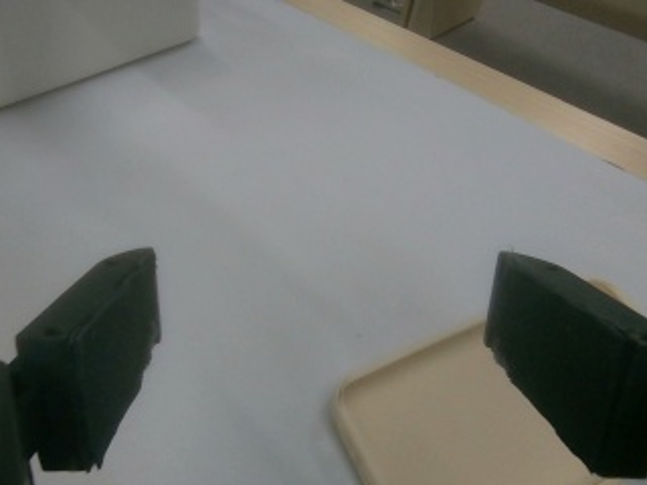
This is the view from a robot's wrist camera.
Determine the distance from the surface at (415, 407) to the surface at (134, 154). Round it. About 0.22 meters
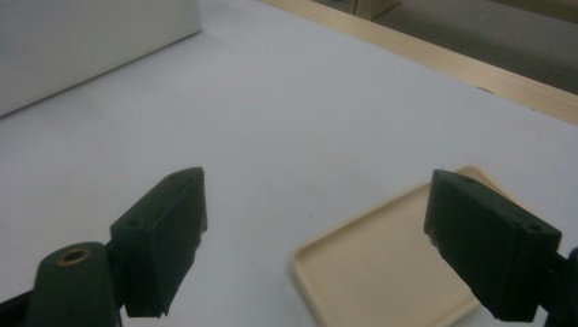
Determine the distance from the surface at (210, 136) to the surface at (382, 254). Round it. About 0.17 meters
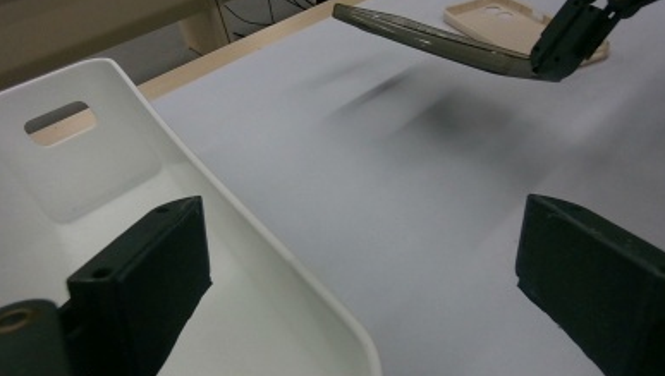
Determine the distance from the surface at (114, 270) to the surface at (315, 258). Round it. About 0.17 meters
